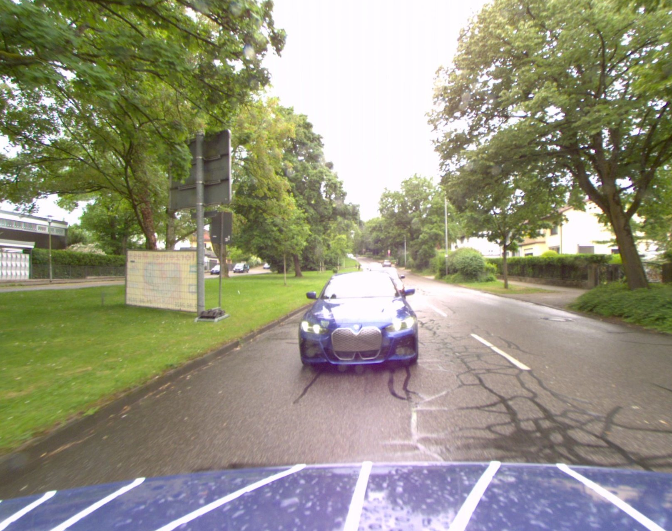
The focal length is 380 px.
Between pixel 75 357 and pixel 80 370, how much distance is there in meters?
0.93

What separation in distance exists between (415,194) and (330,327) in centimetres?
5228

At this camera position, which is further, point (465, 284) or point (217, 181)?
point (465, 284)

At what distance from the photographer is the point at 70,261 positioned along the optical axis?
119 feet

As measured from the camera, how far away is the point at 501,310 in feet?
42.8

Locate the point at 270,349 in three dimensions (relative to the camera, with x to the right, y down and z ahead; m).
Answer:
(-1.34, 1.81, 8.25)

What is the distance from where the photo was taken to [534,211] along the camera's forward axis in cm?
1953

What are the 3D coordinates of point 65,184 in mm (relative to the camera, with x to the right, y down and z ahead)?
(-13112, -3940, 19938)

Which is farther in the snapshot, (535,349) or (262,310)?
(262,310)

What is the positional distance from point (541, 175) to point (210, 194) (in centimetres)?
1229

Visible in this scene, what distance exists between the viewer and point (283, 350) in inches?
317

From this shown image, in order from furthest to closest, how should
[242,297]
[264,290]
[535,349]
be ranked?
[264,290]
[242,297]
[535,349]

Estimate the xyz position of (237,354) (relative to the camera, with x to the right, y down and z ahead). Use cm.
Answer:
(-200, 184, 805)

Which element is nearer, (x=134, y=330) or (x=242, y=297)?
(x=134, y=330)

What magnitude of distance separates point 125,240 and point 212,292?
33708 mm

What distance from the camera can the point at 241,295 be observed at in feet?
61.3

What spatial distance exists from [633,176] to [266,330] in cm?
1258

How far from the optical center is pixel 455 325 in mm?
9872

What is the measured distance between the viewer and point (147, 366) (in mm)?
6374

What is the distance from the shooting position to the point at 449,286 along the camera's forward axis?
2630cm

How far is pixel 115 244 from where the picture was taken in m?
47.5

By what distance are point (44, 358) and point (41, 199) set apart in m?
15.4

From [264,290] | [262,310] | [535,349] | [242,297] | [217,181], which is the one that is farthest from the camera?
[264,290]
